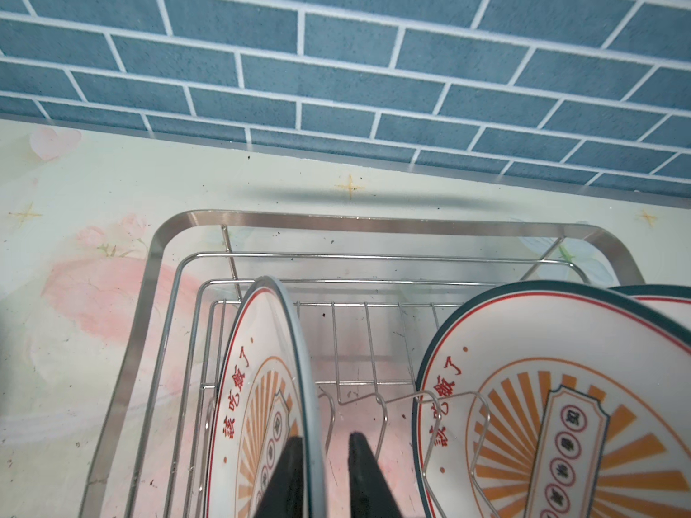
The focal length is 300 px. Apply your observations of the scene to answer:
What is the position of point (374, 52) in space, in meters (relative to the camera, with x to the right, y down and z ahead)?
(0.027, -0.189, 0.314)

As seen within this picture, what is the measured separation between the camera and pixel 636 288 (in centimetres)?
18.0

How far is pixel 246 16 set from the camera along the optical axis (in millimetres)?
286

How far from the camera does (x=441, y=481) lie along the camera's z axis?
8.35 inches

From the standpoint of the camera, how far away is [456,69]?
329 millimetres

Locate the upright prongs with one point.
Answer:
[384, 417]

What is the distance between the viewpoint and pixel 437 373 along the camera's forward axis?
0.227 metres

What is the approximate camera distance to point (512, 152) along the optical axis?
1.352 ft

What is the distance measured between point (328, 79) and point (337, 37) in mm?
38

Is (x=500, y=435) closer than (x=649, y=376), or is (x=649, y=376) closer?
(x=649, y=376)

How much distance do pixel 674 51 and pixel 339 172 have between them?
32.8cm

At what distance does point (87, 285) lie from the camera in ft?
0.844

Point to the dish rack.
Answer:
[349,223]

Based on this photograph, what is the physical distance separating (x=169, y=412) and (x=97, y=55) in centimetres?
34.3

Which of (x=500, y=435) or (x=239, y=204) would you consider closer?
(x=500, y=435)

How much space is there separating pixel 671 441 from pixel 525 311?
0.073 m

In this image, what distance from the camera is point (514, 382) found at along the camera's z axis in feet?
0.611

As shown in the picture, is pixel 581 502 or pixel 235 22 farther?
pixel 235 22

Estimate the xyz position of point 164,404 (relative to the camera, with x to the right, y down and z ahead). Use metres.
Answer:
(-0.143, 0.108, 0.224)
